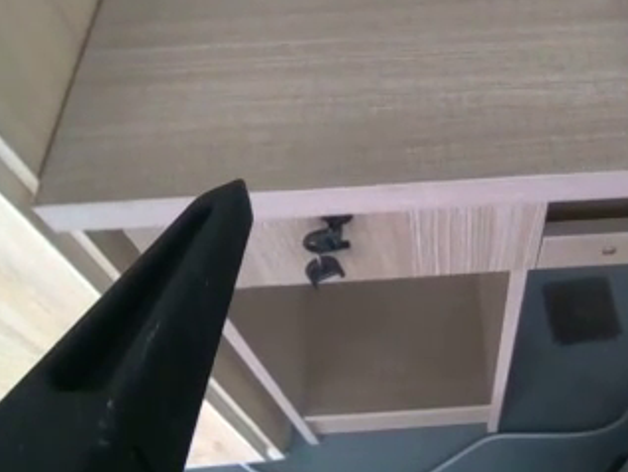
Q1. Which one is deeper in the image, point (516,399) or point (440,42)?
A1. Of the pair point (440,42) and point (516,399), the one farther out is point (516,399).

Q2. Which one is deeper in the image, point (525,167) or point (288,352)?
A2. Of the pair point (288,352) and point (525,167), the one farther out is point (288,352).

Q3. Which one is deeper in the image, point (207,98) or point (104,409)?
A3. Of the pair point (104,409) and point (207,98), the one farther out is point (207,98).

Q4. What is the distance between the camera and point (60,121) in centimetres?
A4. The distance between the lens and point (60,121) is 46.1 cm.

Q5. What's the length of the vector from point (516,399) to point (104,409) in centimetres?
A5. Going straight from point (516,399) to point (104,409) covers 100.9 cm.

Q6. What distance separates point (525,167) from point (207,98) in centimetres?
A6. A straight line from point (525,167) to point (207,98) would be 21.6 cm long.

